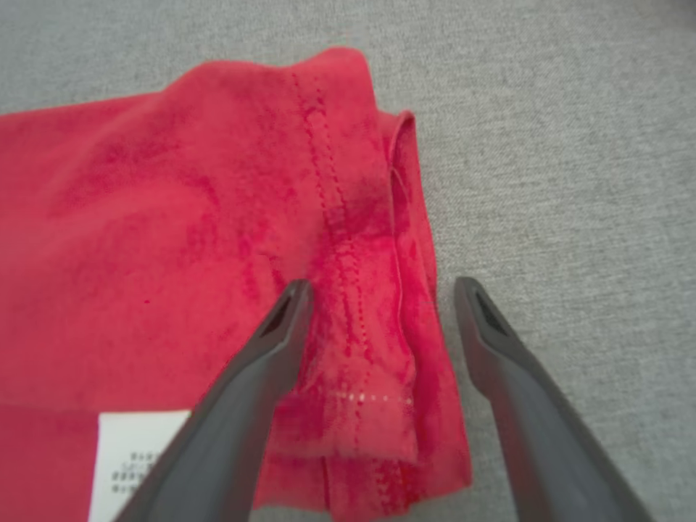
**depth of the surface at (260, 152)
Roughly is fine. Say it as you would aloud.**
Ten centimetres.

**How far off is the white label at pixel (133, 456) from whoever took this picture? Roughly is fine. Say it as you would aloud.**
Ten centimetres.

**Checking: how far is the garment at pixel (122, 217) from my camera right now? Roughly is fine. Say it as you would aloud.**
Eleven centimetres.

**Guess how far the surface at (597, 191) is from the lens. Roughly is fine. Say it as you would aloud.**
Ten centimetres.

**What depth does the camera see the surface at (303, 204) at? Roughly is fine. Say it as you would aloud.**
Ten centimetres.

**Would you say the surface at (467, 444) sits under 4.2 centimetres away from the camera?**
No.

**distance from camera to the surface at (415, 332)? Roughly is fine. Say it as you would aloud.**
Nine centimetres.

